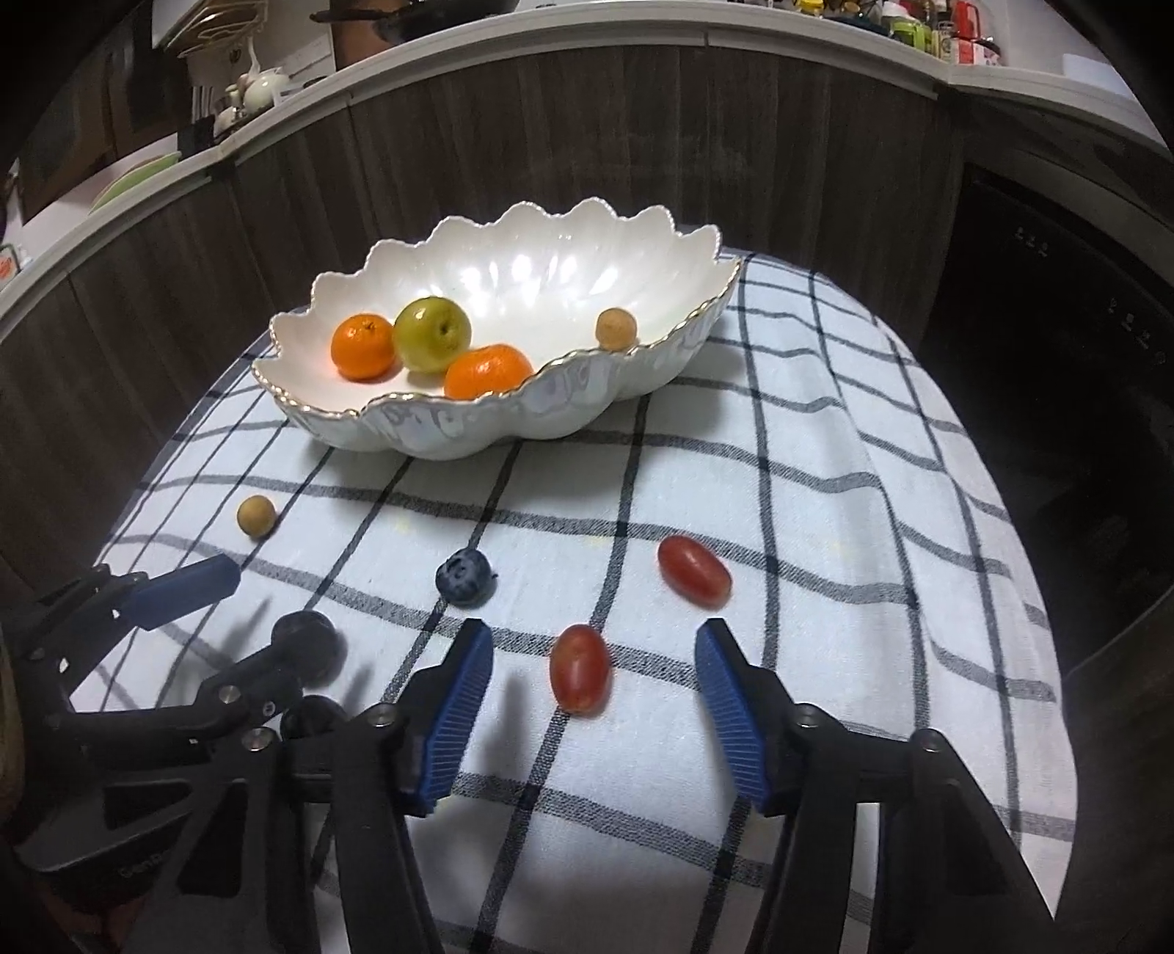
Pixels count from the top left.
Vertical direction in the photo, the blueberry to the white scalloped bowl near (532, 276): up.
Relative to the blueberry, the white scalloped bowl near (532, 276) in camera depth is farther.
The blueberry, when compared with the smooth red oval fruit near (687, 561) in the photo, sits on the left.
The displacement taking the smooth red oval fruit near (687, 561) to the large orange near (486, 369), expressed in the camera's left/right, up/down and forward/back, is 8 cm to the left, 8 cm up and 4 cm forward.
